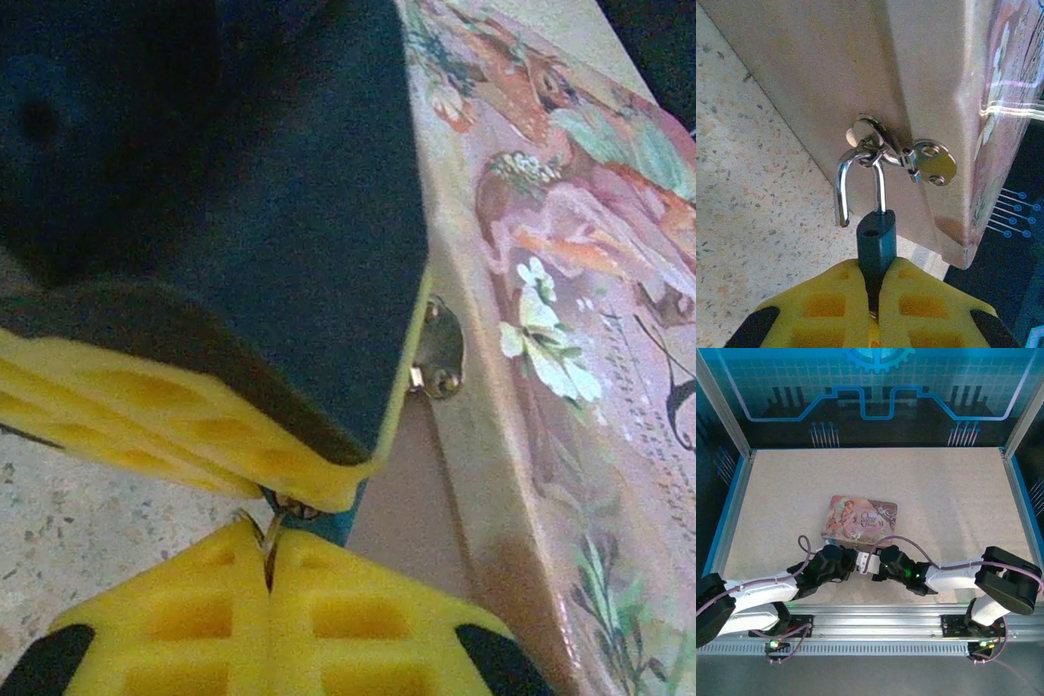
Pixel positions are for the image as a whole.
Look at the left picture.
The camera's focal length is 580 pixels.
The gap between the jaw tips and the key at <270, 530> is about 0.7 centimetres.
